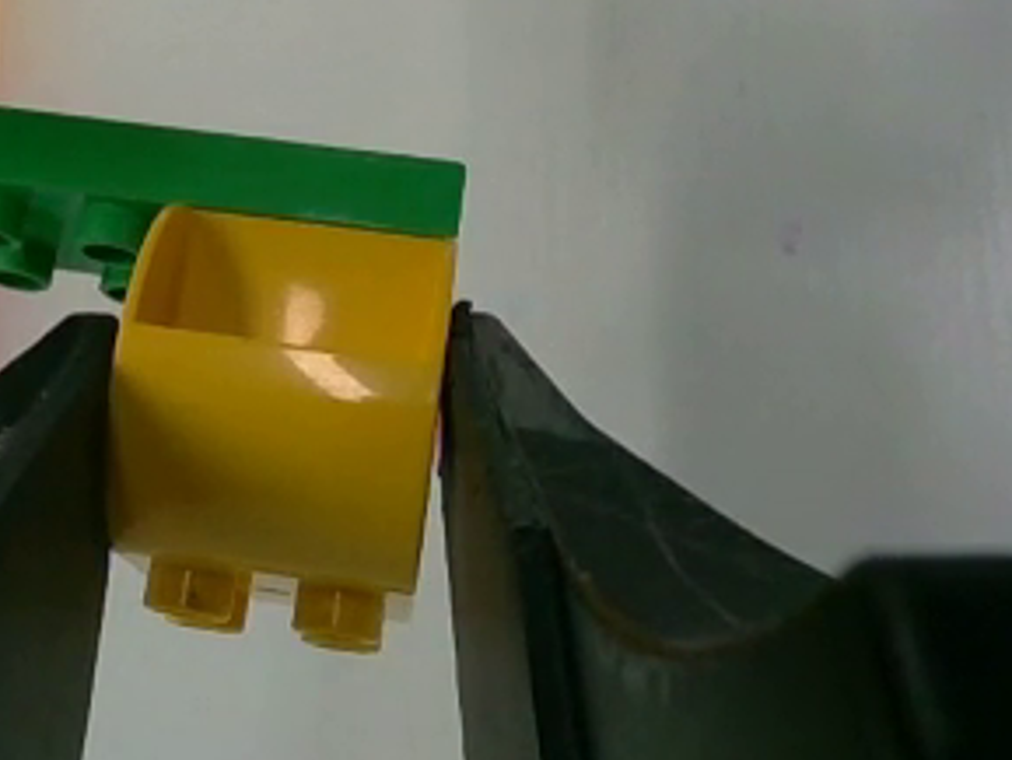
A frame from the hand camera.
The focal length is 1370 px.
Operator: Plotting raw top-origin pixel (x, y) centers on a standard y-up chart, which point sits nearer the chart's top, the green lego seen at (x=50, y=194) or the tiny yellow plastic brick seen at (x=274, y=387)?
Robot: the tiny yellow plastic brick
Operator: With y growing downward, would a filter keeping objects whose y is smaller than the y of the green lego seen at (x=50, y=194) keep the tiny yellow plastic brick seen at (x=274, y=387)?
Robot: no
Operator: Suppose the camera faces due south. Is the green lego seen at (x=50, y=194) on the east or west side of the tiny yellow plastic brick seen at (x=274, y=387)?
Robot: east
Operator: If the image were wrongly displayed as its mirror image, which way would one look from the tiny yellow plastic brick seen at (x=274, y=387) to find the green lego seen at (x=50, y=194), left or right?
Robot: right
